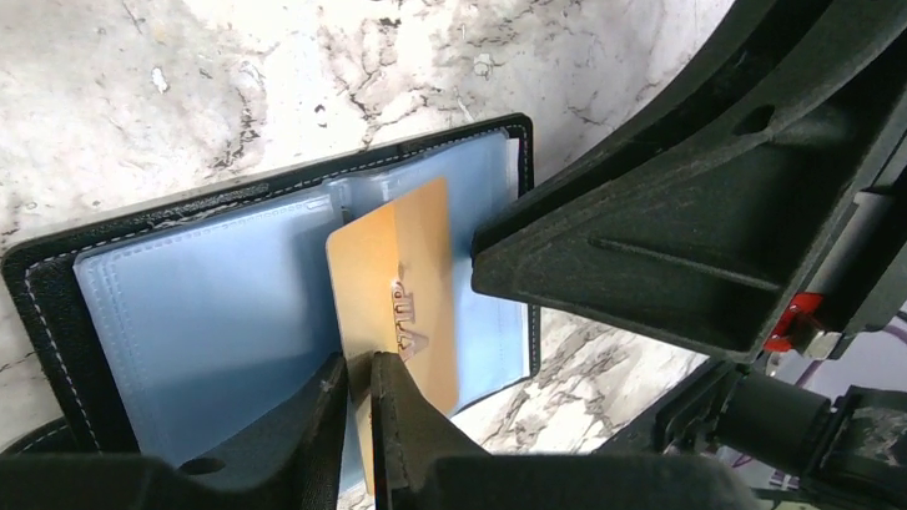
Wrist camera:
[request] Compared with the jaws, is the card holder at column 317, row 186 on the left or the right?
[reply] Left
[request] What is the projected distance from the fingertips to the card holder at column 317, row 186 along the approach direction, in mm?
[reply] 30 millimeters
